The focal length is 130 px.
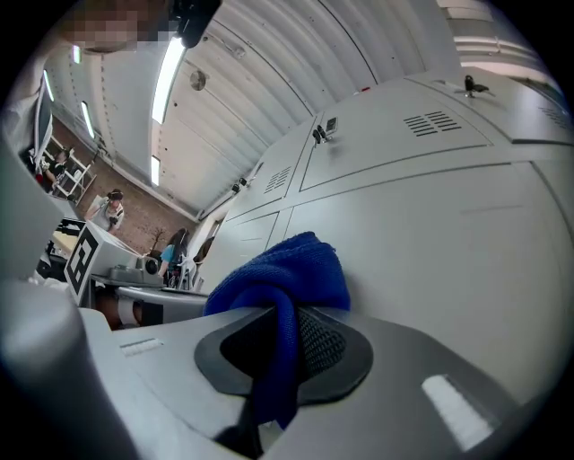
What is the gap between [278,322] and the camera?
9.0 cm

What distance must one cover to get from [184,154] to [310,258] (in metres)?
3.050

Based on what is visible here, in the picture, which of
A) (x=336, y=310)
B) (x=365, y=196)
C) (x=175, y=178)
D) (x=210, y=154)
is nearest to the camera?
(x=336, y=310)

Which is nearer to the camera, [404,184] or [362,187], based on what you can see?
[404,184]

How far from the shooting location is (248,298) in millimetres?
93

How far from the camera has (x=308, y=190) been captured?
192 millimetres

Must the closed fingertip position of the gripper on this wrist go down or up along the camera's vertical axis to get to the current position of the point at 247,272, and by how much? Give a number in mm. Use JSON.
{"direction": "up", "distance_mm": 22}

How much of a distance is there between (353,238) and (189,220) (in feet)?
16.477

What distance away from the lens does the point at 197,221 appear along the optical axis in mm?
3983

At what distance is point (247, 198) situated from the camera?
1.200ft

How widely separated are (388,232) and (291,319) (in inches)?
3.94

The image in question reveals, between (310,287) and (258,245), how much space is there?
0.409ft

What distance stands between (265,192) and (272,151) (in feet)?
1.005

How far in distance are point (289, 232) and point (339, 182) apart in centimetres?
8.9

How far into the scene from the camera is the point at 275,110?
119.5cm

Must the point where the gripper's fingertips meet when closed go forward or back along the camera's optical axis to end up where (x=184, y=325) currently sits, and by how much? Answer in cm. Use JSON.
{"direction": "back", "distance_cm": 5.8}

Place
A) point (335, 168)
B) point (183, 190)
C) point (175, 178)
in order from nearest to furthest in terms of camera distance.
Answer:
point (335, 168) → point (175, 178) → point (183, 190)

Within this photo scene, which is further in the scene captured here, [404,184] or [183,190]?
[183,190]

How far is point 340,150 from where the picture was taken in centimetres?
19.2

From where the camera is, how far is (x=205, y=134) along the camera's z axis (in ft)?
5.159

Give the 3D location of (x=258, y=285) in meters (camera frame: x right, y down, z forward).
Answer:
(-0.021, 0.039, 0.095)

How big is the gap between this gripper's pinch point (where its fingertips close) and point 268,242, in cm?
9.6

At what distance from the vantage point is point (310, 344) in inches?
3.00

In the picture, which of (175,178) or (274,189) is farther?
(175,178)

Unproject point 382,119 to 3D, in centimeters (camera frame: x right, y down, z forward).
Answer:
(15.9, -18.8, 16.0)

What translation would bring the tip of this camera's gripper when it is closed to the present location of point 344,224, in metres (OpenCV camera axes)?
(0.062, -0.061, 0.018)

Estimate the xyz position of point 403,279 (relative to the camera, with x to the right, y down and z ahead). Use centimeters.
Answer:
(7.6, 3.2, 7.1)
